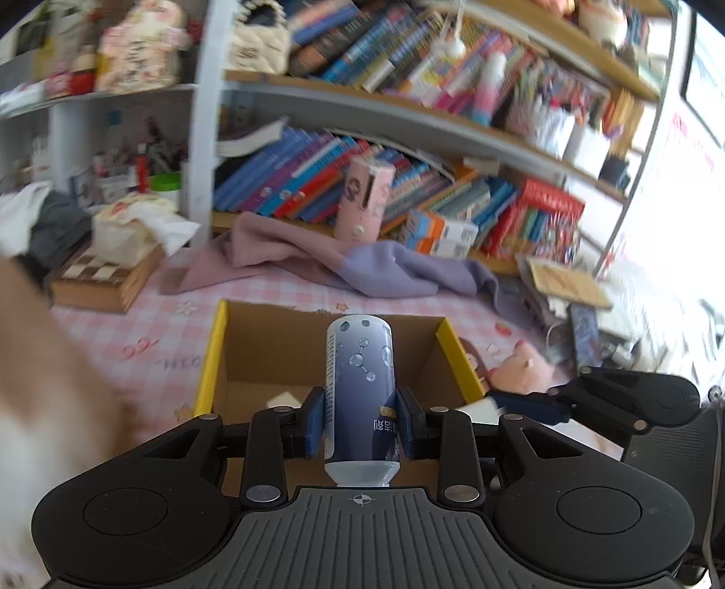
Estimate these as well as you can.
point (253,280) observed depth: 54 centimetres
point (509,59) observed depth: 48 centimetres
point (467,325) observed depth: 58 centimetres
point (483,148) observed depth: 72 centimetres
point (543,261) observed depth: 67 centimetres
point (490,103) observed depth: 52 centimetres
